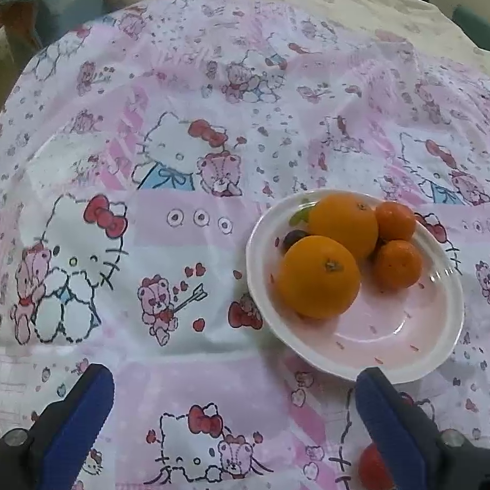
Q: How wide do my fingers need to spread to hold the large orange near <318, 281>? (in centimeters) Leave out the unit.
A: 6.0
Q: Need depth of the large orange near <318, 281> from the camera. (in centimeters) Leave out the unit.
A: 21.9
